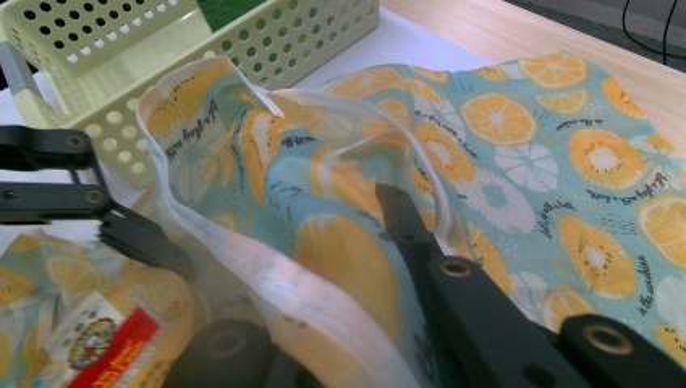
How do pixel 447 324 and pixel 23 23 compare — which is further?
pixel 23 23

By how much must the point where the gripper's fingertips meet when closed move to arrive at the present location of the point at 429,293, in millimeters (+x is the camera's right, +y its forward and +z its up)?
(8, -43, -13)

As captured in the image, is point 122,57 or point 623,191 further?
point 122,57

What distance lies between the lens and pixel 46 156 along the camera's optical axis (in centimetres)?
11.3

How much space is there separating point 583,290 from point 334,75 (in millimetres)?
249

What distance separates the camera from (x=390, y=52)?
0.323m

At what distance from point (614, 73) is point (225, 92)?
1.024 feet

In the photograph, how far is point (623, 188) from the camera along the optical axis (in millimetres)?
213

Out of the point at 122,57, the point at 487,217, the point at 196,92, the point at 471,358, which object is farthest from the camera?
the point at 122,57

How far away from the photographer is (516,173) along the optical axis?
22.8 centimetres

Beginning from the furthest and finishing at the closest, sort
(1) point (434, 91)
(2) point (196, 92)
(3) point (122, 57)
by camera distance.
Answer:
(3) point (122, 57)
(1) point (434, 91)
(2) point (196, 92)

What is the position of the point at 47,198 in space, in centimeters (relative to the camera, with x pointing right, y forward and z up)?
(-9.0, 10.7, -0.1)

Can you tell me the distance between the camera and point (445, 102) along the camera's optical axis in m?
0.262

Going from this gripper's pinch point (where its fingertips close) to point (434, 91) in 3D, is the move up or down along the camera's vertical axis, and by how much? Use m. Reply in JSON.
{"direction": "up", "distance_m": 0.084}

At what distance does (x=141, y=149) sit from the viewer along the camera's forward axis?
263mm

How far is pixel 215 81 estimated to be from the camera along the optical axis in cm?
17.4

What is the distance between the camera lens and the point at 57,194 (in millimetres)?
110

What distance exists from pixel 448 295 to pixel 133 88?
0.796ft

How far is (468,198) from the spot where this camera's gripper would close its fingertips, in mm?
130

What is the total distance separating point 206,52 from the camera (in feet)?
0.800

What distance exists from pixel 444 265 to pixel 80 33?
0.434 m

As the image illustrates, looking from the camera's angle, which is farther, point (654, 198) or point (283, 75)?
point (283, 75)

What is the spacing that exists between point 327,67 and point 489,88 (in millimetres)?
144

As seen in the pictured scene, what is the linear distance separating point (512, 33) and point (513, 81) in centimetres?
10.0

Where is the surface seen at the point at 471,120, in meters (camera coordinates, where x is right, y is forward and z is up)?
(0.094, 0.254, 0.053)

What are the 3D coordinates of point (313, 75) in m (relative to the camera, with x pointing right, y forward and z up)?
(-0.027, 0.324, 0.109)

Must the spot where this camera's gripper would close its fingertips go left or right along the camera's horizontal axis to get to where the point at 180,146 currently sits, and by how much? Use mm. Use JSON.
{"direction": "left", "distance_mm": 90}
